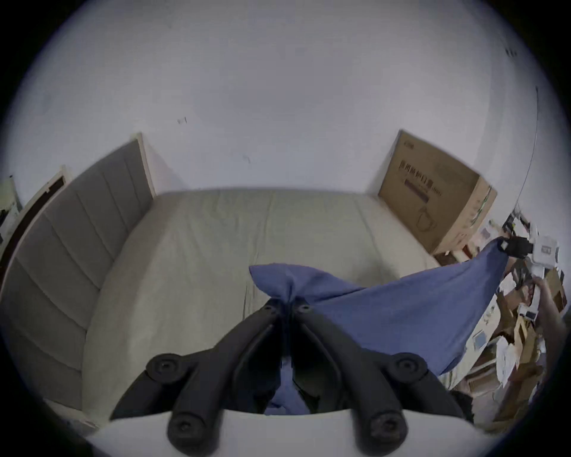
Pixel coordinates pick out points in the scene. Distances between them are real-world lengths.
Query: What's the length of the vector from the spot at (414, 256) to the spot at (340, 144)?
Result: Between the spot at (414, 256) and the spot at (340, 144), the distance is 71.8 cm.
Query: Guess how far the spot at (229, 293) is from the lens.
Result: From where the picture was taken, the spot at (229, 293) is about 45.7 cm away.
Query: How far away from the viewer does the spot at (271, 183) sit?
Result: In camera coordinates, the spot at (271, 183) has a depth of 95.7 cm.
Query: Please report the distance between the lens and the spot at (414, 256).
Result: The depth at the spot at (414, 256) is 66.4 cm.
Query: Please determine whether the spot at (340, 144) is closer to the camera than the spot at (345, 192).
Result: yes
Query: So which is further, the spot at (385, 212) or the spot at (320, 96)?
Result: Of the pair the spot at (385, 212) and the spot at (320, 96), the one farther out is the spot at (385, 212).
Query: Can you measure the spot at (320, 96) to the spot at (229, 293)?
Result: The distance of the spot at (320, 96) from the spot at (229, 293) is about 93.7 cm.
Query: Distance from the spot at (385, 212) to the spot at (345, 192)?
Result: A straight line from the spot at (345, 192) to the spot at (385, 212) would be 28.6 cm long.
